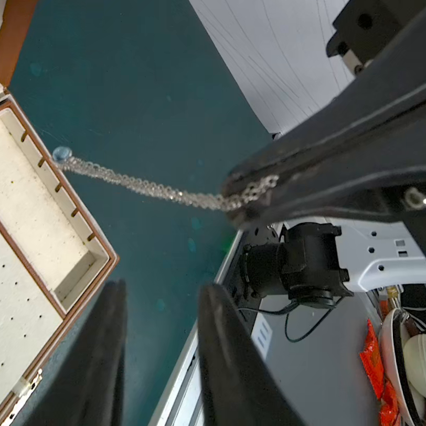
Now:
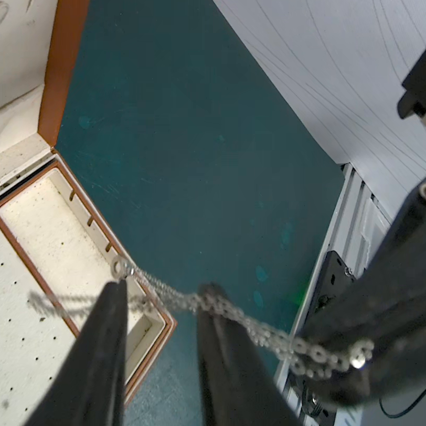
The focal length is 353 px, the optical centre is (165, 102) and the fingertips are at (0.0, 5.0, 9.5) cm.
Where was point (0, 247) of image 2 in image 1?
out of view
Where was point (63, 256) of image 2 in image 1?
[12, 194]
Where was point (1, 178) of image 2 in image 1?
out of view
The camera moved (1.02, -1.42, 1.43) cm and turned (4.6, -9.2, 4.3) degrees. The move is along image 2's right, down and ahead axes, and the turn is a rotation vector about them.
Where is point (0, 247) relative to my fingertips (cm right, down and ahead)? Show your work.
Same point in image 1: out of view, so can't triangulate
Depth by eye: about 23.9 cm
Right of the camera: about -11.1 cm
Down from the camera: about 9.2 cm
Offset = (right, down, depth) - fingertips = (-11.1, 9.2, 23.9) - (0.0, 5.0, 9.5) = (-11.1, 4.2, 14.4) cm
Between the fingers? no
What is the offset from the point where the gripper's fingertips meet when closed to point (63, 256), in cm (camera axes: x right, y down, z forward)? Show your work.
Same point in image 1: (12, 194)
Lens distortion: small, but non-square pixels can throw off triangulation
Depth by eye: about 26.5 cm
Right of the camera: about -7.6 cm
Down from the camera: about 10.9 cm
Offset = (right, down, depth) - fingertips = (-7.6, 10.9, 26.5) - (0.0, 5.0, 9.5) = (-7.6, 5.9, 17.0) cm
Between the fingers? no
